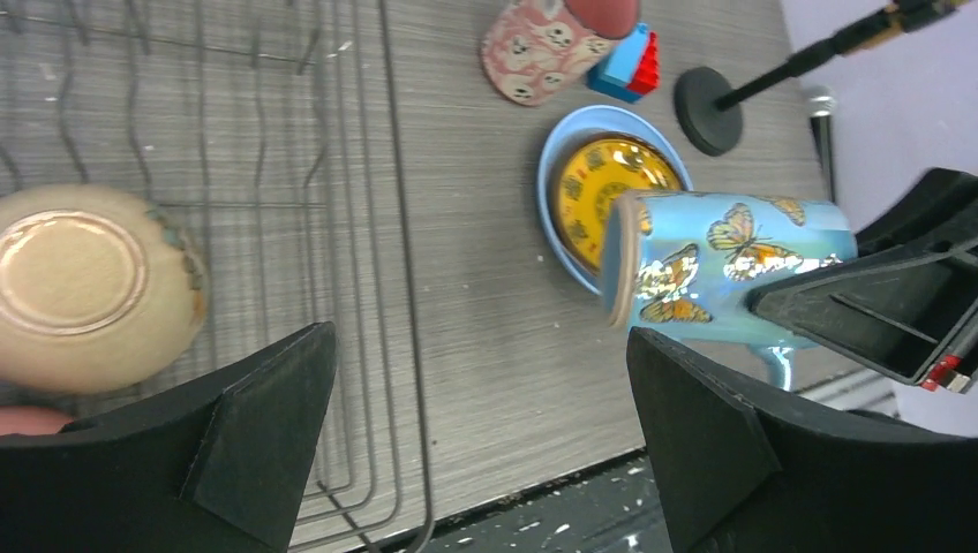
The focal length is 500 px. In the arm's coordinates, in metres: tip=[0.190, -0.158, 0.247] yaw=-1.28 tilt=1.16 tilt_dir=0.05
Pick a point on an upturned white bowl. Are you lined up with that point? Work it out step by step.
Upturned white bowl: pixel (88, 288)
Going straight down, the gripper lands at: (323, 370)
Gap right in the picture ≈ -0.123 m
Gap up in the picture ≈ 0.031 m
Picture right, in the arm's axes = (cos(yaw), sin(yaw)) = (cos(-1.28), sin(-1.28)) = (0.287, -0.958)
Picture up, in the arm's axes = (-sin(yaw), cos(yaw)) = (0.958, 0.287)
Move = gap right * picture right + gap up * picture up = -0.123 * (0.287, -0.958) + 0.031 * (0.958, 0.287) = (-0.006, 0.127) m
Target = tip + move = (0.190, -0.158) + (-0.006, 0.127) = (0.184, -0.031) m
Length of the move = sqrt((-0.006)^2 + 0.127^2) = 0.127 m
Lined up (within 0.02 m)? 0.127 >= 0.02, so no
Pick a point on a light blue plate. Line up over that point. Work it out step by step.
Light blue plate: pixel (564, 137)
Going straight down, the gripper lands at: (323, 370)
Gap right in the picture ≈ 0.195 m
Gap up in the picture ≈ 0.214 m
Picture right, in the arm's axes = (cos(yaw), sin(yaw)) = (cos(-1.28), sin(-1.28)) = (0.287, -0.958)
Picture up, in the arm's axes = (-sin(yaw), cos(yaw)) = (0.958, 0.287)
Move = gap right * picture right + gap up * picture up = 0.195 * (0.287, -0.958) + 0.214 * (0.958, 0.287) = (0.261, -0.125) m
Target = tip + move = (0.190, -0.158) + (0.261, -0.125) = (0.451, -0.283) m
Length of the move = sqrt(0.261^2 + (-0.125)^2) = 0.289 m
Lined up before the move (within 0.02 m)? 0.289 >= 0.02, so no
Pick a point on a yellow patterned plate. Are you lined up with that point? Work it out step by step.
Yellow patterned plate: pixel (600, 184)
Going straight down, the gripper lands at: (323, 370)
Gap right in the picture ≈ 0.243 m
Gap up in the picture ≈ 0.181 m
Picture right, in the arm's axes = (cos(yaw), sin(yaw)) = (cos(-1.28), sin(-1.28)) = (0.287, -0.958)
Picture up, in the arm's axes = (-sin(yaw), cos(yaw)) = (0.958, 0.287)
Move = gap right * picture right + gap up * picture up = 0.243 * (0.287, -0.958) + 0.181 * (0.958, 0.287) = (0.243, -0.181) m
Target = tip + move = (0.190, -0.158) + (0.243, -0.181) = (0.433, -0.339) m
Length of the move = sqrt(0.243^2 + (-0.181)^2) = 0.303 m
Lined up (within 0.02 m)? 0.303 >= 0.02, so no
